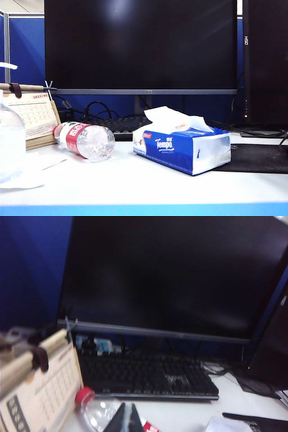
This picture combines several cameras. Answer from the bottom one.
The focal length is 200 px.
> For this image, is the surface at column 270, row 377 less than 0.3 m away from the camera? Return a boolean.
false
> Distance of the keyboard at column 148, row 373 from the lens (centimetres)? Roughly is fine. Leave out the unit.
52
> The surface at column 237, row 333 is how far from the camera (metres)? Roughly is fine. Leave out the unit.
0.65
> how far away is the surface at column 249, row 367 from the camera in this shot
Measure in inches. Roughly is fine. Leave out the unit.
28
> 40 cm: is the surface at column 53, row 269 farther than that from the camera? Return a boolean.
true
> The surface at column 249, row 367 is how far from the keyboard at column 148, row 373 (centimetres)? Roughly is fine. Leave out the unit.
39
